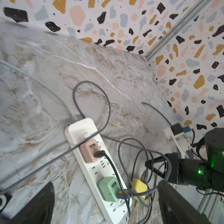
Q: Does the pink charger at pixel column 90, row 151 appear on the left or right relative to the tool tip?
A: left
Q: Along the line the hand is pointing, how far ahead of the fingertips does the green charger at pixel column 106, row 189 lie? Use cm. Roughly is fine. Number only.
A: 10
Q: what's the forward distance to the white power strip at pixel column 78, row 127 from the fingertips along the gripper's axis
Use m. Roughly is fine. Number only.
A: 0.20
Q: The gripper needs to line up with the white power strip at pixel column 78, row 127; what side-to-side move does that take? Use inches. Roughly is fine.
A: 3 to the left
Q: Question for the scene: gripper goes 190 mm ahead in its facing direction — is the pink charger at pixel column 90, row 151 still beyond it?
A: no
